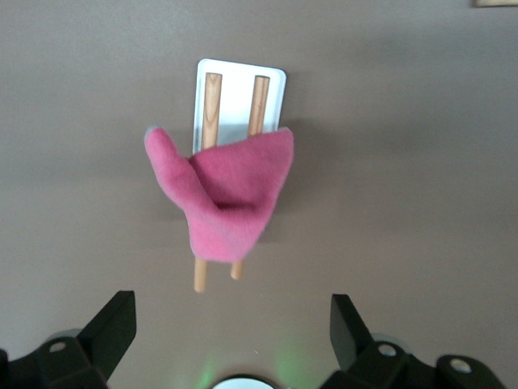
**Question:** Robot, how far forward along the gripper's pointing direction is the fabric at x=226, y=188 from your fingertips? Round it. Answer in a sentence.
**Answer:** Only counting the approach direction, the fabric at x=226, y=188 is forward of the fingertip plane by 5 inches.

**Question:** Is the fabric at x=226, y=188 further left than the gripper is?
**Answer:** Yes.

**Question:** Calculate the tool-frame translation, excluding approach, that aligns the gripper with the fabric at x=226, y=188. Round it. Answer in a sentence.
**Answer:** Aligning the claw with the fabric at x=226, y=188 in the gripper's own frame takes 1 inch to the left and 2 inches up.

